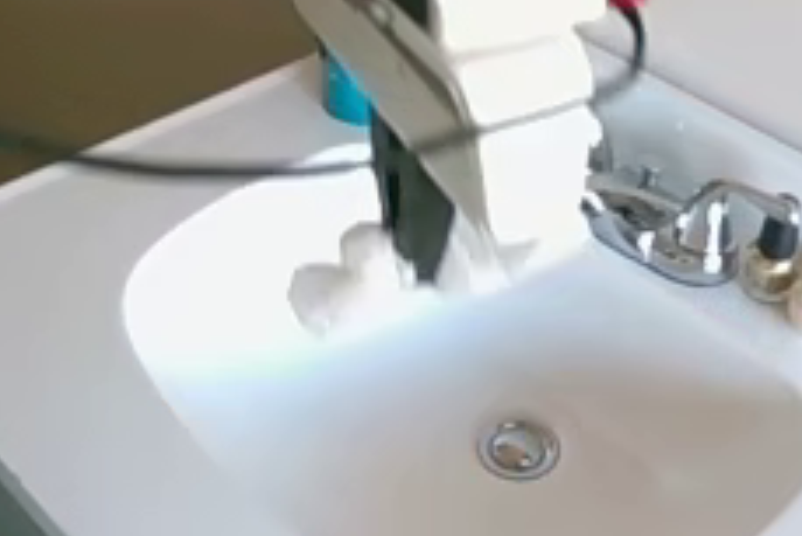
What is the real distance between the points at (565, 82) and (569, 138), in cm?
2.1
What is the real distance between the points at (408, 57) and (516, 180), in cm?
7.3
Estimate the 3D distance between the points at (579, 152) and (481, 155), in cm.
3.9
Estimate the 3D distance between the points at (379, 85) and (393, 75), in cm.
1.8
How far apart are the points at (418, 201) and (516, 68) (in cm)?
13.0
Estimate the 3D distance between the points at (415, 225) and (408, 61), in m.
0.10
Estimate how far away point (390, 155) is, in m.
0.58
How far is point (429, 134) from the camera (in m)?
0.52
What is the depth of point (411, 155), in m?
0.56
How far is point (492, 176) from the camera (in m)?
0.47
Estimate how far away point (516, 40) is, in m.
0.47
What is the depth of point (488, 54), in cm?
46.2
